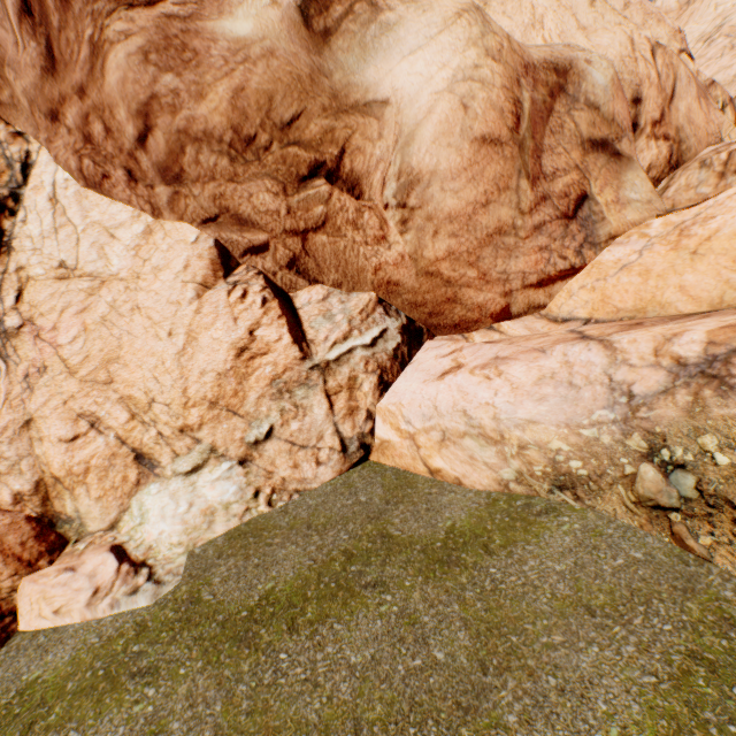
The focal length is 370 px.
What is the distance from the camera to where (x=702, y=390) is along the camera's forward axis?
15.1 ft

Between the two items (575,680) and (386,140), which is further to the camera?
(386,140)

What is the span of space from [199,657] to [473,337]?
8.70 m

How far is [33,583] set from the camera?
5809 mm

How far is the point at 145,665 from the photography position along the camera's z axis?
461 cm

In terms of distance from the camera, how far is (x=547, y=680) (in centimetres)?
396

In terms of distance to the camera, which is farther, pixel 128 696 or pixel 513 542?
pixel 513 542

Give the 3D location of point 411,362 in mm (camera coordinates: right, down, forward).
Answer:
(1108, -133, 9453)

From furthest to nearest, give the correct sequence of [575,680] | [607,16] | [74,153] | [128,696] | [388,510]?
[607,16], [74,153], [388,510], [128,696], [575,680]

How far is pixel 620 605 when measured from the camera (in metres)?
4.48

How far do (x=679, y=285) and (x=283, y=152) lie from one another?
8.79m

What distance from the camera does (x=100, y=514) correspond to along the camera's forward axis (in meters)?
7.12

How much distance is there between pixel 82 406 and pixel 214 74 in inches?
306

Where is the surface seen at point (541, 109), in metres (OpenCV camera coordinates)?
(4.22, -6.30, 8.98)

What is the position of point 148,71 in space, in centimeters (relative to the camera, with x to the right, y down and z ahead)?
(-486, -656, 816)

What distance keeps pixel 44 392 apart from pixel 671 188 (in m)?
17.0

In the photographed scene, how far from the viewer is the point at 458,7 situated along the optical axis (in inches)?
313

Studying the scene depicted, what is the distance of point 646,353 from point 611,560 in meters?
3.01

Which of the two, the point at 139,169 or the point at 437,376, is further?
the point at 139,169

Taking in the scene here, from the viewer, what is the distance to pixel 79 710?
13.9ft

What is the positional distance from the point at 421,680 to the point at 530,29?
639 inches

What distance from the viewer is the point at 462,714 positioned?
3.78m

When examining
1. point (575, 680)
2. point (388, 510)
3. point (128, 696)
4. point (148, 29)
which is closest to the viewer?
point (575, 680)
